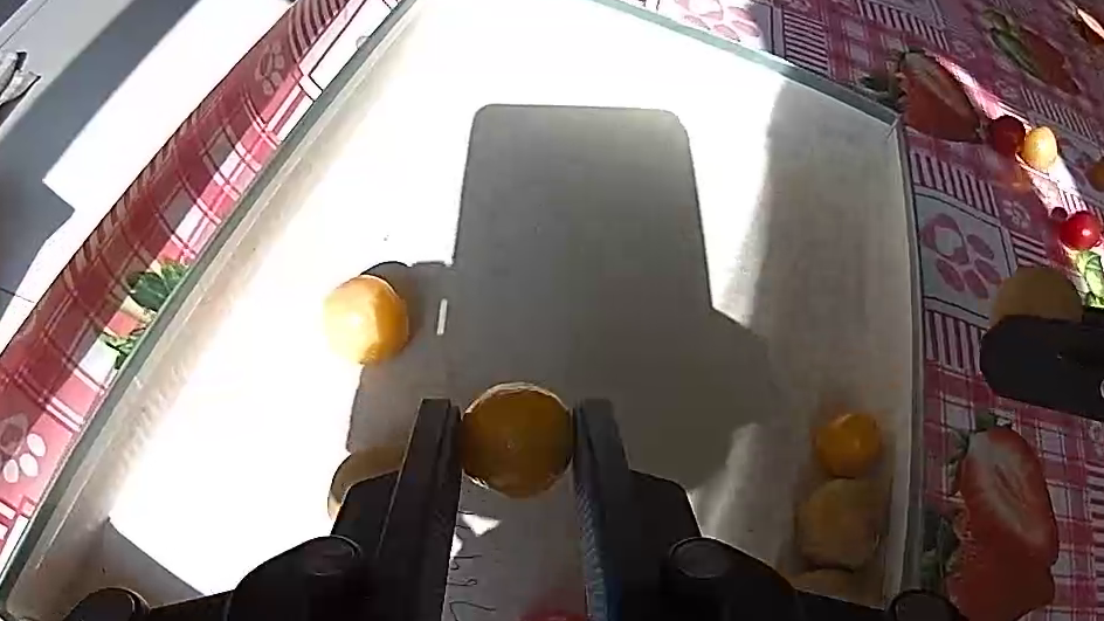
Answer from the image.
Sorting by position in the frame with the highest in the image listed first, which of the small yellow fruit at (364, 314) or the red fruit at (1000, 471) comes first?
The small yellow fruit.
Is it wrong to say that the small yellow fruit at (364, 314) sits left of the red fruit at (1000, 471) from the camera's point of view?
No.
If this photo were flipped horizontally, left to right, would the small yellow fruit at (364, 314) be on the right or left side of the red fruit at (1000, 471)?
Right.
